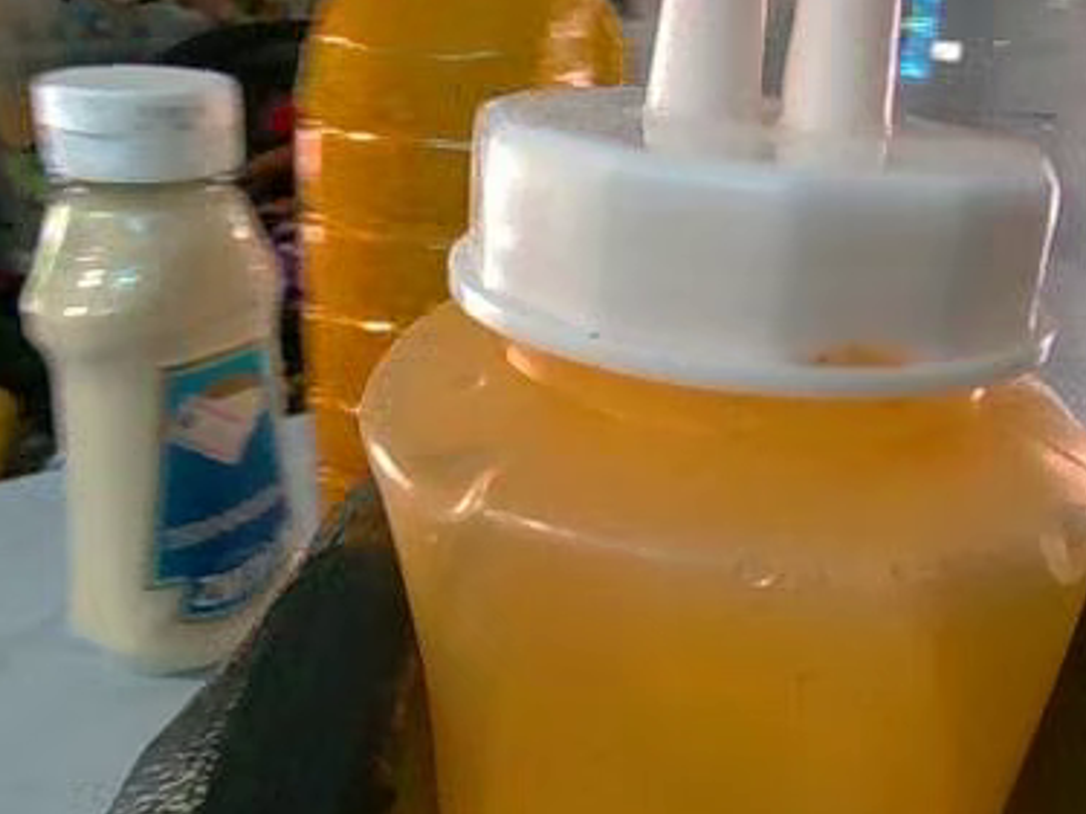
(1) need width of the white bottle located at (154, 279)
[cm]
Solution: 4.6 centimetres.
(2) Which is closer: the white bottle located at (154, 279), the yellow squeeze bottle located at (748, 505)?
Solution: The yellow squeeze bottle.
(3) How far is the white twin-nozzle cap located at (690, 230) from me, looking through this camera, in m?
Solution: 0.057 metres.
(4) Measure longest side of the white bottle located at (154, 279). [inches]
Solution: 5.4 inches.
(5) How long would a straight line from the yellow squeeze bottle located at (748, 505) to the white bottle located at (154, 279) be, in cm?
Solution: 20.8 centimetres.
